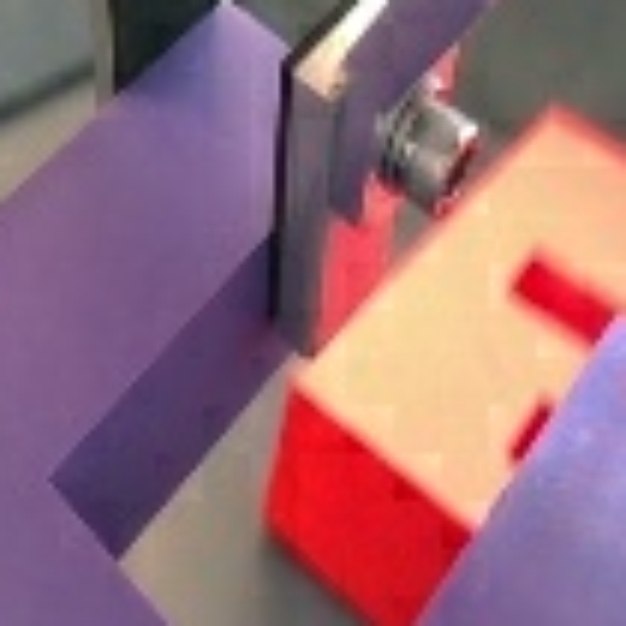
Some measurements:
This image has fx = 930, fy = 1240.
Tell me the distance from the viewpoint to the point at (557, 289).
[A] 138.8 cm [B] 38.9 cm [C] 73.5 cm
B
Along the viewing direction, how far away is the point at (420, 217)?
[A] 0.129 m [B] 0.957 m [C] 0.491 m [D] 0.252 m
C
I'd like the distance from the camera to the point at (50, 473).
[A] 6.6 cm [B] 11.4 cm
B
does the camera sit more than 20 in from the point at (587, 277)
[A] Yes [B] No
B
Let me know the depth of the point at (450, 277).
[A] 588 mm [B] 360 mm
B
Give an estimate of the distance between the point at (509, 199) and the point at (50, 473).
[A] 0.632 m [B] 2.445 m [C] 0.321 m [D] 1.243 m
C
